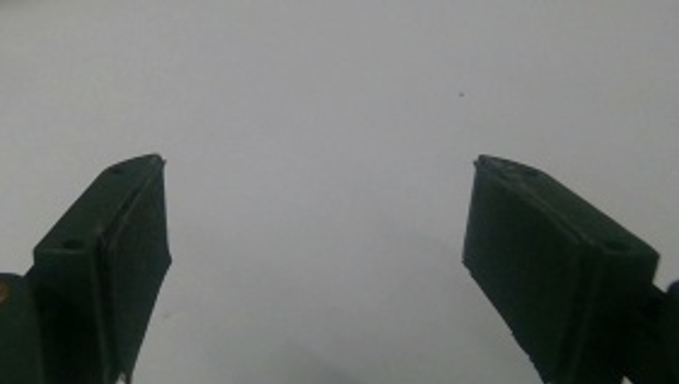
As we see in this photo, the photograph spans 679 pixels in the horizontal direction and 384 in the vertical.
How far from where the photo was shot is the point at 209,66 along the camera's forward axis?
236mm

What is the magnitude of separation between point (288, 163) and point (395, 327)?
7.2cm

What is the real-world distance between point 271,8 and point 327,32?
4.1 centimetres

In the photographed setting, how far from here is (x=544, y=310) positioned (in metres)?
0.082

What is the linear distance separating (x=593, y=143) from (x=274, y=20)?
156 millimetres

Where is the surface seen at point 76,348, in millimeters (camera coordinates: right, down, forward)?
(-36, 21, 68)

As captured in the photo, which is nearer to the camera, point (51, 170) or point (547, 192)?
point (547, 192)

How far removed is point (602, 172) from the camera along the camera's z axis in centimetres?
18.2

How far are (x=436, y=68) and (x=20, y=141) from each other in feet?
0.580

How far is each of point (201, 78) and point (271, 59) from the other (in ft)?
0.110

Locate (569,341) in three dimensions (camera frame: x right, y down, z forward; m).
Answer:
(0.031, 0.021, 0.078)

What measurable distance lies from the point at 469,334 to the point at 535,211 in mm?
68

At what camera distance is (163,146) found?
0.197 metres

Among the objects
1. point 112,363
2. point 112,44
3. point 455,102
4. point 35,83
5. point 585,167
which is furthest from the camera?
point 112,44

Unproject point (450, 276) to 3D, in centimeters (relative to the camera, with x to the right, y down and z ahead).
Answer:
(3.1, 2.4, 15.5)

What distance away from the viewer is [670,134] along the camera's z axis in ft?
0.635

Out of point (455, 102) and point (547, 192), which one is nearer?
point (547, 192)

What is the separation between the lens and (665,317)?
7.0 cm

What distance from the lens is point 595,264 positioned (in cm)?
7.3

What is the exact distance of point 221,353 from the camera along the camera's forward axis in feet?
0.456

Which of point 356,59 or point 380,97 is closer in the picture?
point 380,97

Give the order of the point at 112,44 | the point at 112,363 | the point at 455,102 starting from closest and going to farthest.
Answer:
1. the point at 112,363
2. the point at 455,102
3. the point at 112,44

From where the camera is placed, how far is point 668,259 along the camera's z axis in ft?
0.517
